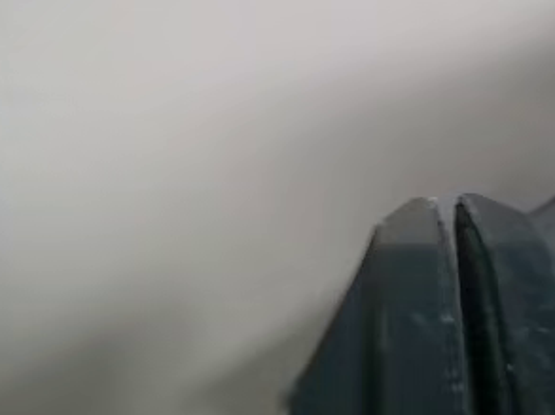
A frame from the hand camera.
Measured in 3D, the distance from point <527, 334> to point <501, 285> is 0.7 cm.
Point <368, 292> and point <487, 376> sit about 1.4 cm from each other.
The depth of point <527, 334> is 6.6 cm.
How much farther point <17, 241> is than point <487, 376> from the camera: 15.5 cm.
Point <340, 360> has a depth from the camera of 6.9 cm.
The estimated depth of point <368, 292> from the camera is 7.4 cm.
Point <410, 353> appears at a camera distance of 6.4 cm.
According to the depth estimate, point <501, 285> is 7.2 cm from the camera.
